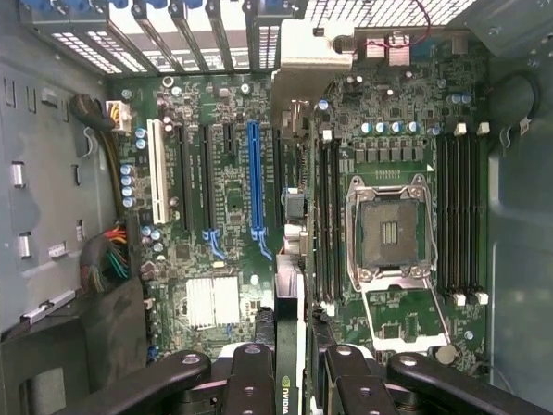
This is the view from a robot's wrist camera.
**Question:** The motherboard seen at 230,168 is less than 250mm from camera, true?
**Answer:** No.

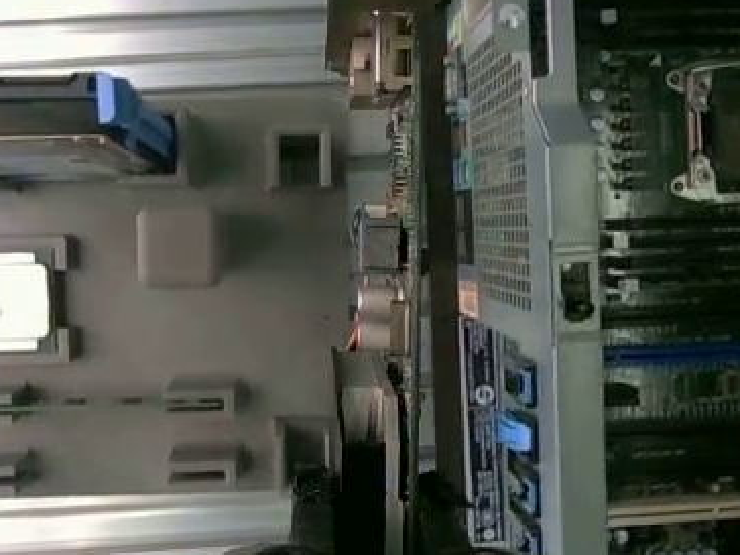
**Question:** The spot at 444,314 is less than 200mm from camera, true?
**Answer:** No.

